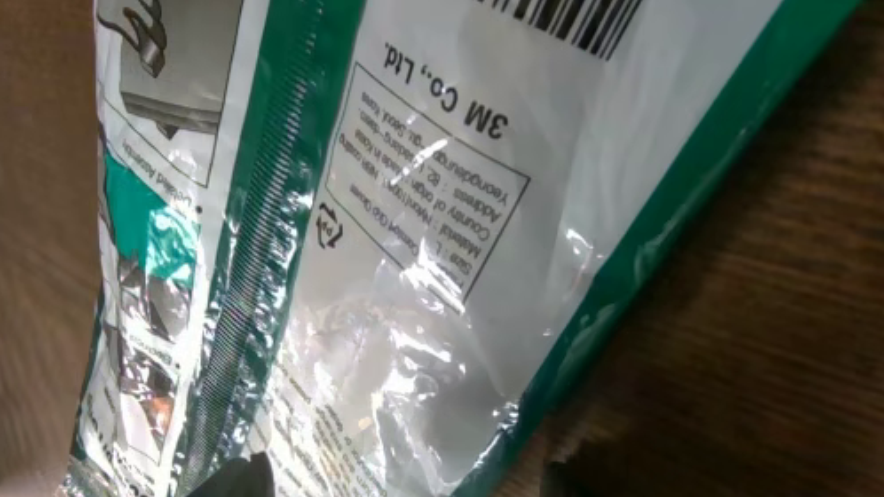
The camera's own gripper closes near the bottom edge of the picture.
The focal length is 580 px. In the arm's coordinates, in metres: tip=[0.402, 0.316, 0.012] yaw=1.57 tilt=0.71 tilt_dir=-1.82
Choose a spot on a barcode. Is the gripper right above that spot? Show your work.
Barcode: at (576, 0)
Where the gripper would land: (435, 464)
Error right in the image: about 0.021 m
Error up in the image: about 0.073 m
Image right, in the arm's axes = (cos(yaw), sin(yaw)) = (cos(1.57), sin(1.57)) = (0.001, 1.000)
Image up, in the arm's axes = (-sin(yaw), cos(yaw)) = (-1.000, 0.001)
Move = error right * image right + error up * image up = 0.021 * (0.001, 1.000) + 0.073 * (-1.000, 0.001) = (-0.073, 0.021) m
New position = tip + move = (0.402, 0.316) + (-0.073, 0.021) = (0.329, 0.337) m
Distance to move = sqrt((-0.073)^2 + 0.021^2) = 0.076 m
Lined up (within 0.02 m)? 0.076 >= 0.02, so no
